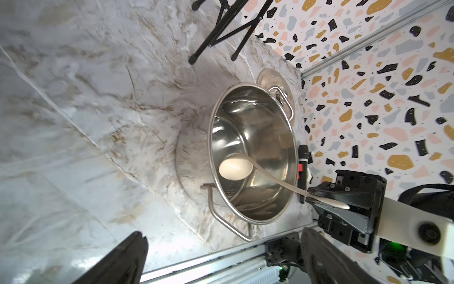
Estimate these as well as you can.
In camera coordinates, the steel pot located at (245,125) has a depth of 486 millimetres.
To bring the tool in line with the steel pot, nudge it right.
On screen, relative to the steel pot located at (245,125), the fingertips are lower.
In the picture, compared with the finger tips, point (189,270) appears lower.
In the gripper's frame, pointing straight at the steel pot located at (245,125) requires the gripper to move down.
